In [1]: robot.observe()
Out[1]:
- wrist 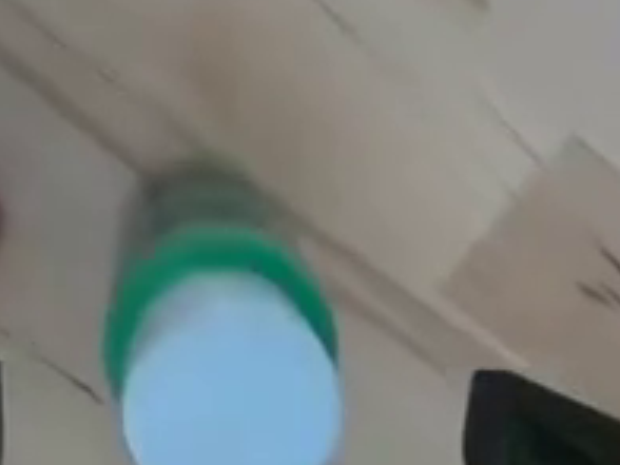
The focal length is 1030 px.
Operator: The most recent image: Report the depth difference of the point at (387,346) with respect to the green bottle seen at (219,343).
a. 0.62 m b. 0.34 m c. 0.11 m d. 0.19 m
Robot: c
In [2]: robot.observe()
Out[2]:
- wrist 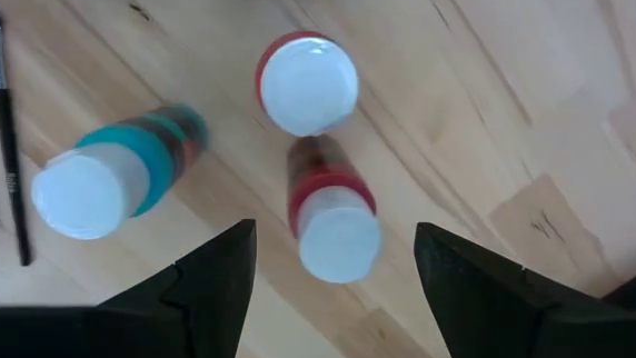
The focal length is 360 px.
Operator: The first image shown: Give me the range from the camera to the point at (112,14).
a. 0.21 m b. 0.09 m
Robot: a
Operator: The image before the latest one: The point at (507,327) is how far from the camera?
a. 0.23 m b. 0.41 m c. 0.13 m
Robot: a
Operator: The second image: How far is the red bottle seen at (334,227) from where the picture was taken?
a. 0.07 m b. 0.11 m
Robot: b
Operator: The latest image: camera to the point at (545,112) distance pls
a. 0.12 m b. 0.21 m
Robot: b
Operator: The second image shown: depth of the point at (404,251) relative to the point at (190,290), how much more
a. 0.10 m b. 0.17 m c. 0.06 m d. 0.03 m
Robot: b
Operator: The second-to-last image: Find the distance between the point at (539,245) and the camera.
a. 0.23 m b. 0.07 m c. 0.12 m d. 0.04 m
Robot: a
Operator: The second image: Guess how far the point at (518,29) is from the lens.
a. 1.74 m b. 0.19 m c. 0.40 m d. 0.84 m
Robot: b
